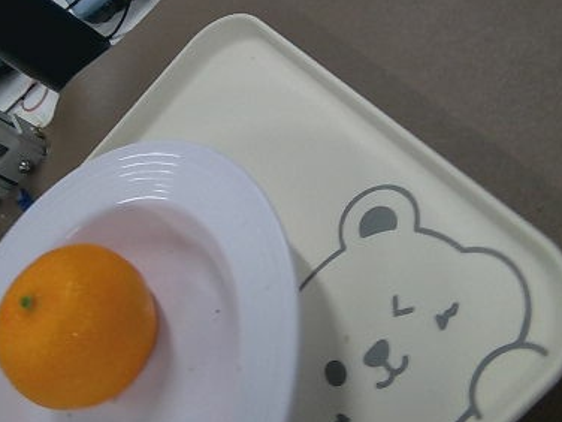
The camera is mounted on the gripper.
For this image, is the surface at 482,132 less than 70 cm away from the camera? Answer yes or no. Yes.
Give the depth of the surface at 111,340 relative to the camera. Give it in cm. Approximately 30.5 cm.
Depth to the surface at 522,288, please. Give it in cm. Approximately 25.0 cm.
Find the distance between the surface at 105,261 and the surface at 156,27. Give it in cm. Approximately 18.6 cm.
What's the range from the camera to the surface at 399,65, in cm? Approximately 32.0 cm.
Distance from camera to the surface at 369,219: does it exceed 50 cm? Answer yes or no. No.
